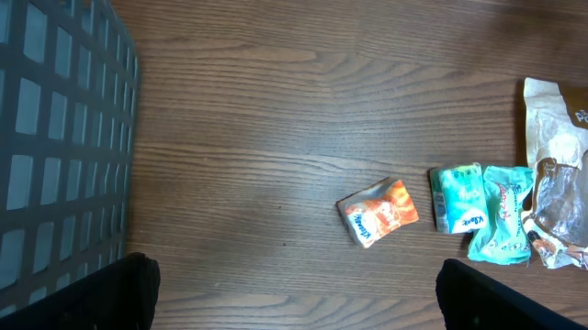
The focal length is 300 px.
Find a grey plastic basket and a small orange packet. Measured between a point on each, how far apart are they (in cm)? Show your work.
Grey plastic basket: pixel (68, 51), depth ≈ 17.2 cm
Small orange packet: pixel (378, 209), depth ≈ 31.7 cm
Difference across the image ≈ 24.8 cm
Depth difference = 31.7 − 17.2 = 14.5 cm
Distance = √(difference across the image² + depth difference²) = √(24.8² + 14.5²) = 28.7 cm
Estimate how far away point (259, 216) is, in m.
0.337
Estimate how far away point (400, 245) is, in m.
0.352
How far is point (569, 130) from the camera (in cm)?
33.8
